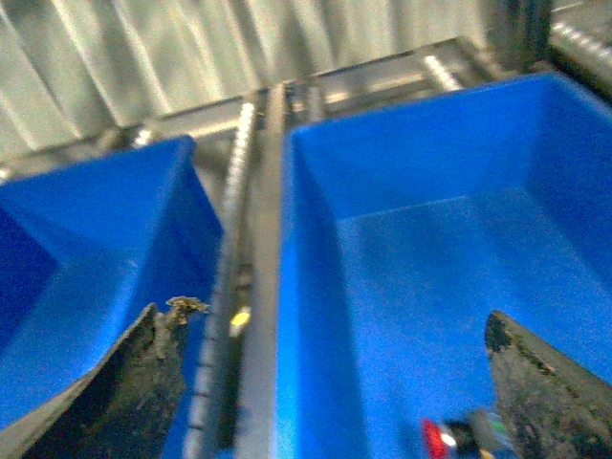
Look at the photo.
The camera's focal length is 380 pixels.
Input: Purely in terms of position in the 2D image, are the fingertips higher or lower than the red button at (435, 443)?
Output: higher
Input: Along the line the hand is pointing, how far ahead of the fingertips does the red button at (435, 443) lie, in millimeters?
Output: approx. 107mm
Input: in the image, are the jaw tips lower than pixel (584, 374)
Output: no
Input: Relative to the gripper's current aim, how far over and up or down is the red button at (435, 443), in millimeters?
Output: 98mm to the right, 235mm down
